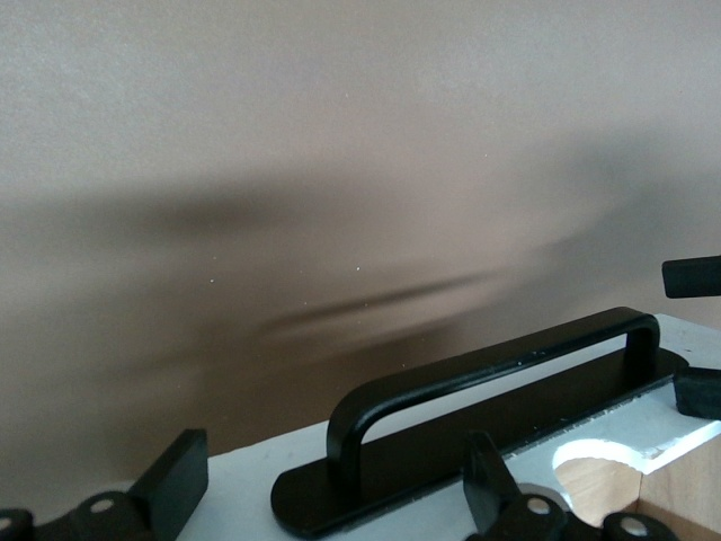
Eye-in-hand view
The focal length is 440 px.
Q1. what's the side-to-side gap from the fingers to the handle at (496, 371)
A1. About 5.9cm right, I think.

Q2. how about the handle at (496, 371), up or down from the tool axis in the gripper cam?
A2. Head up to aim at the handle at (496, 371).

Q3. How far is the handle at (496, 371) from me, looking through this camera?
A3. It's about 16.2cm away.

